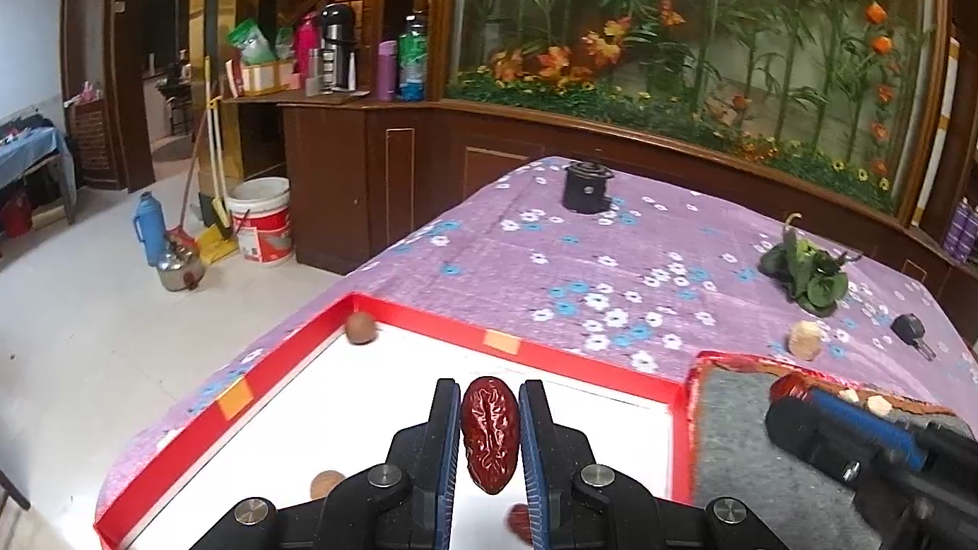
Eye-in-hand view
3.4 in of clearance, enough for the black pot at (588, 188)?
Yes.
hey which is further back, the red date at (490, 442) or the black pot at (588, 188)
The black pot, it's more distant.
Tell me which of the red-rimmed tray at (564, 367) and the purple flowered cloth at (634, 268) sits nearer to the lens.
It looks like the red-rimmed tray is nearer.
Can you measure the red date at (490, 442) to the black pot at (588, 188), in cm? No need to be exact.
Straight line: 52 cm.
